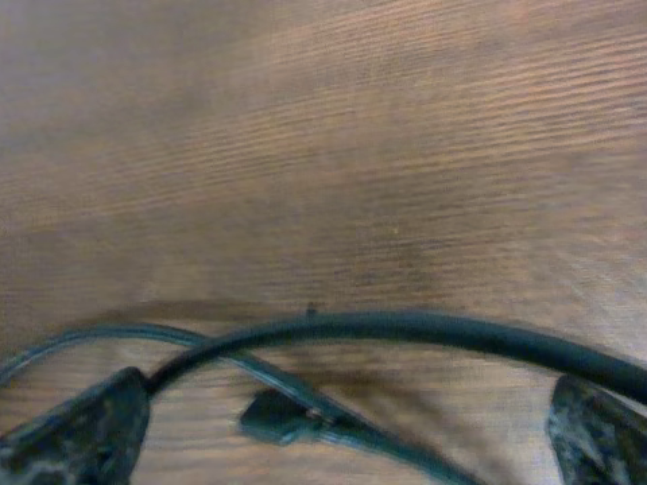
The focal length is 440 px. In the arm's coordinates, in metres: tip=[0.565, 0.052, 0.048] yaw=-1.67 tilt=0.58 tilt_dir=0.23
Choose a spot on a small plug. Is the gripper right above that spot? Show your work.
Small plug: pixel (283, 418)
Going straight down, the gripper lands at: (384, 364)
Gap right in the picture ≈ -0.034 m
Gap up in the picture ≈ -0.018 m
Picture right, in the arm's axes = (cos(yaw), sin(yaw)) = (cos(-1.67), sin(-1.67)) = (-0.099, -0.995)
Picture up, in the arm's axes = (-sin(yaw), cos(yaw)) = (0.995, -0.099)
Move = gap right * picture right + gap up * picture up = -0.034 * (-0.099, -0.995) + (-0.018) * (0.995, -0.099) = (-0.015, 0.036) m
New position = tip + move = (0.565, 0.052) + (-0.015, 0.036) = (0.550, 0.088) m
Distance to move = sqrt((-0.015)^2 + 0.036^2) = 0.039 m
Lined up (within 0.02 m)? 0.039 >= 0.02, so no
